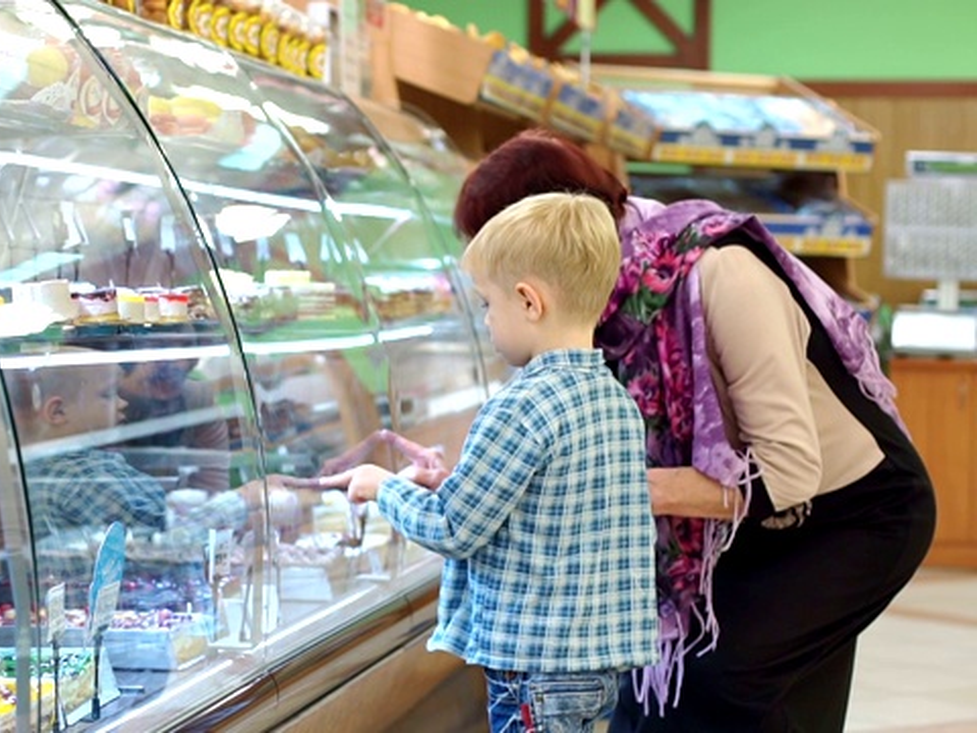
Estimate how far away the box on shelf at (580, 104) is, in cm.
673.4
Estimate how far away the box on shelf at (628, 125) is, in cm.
768.8
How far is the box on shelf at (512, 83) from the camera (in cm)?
570.3
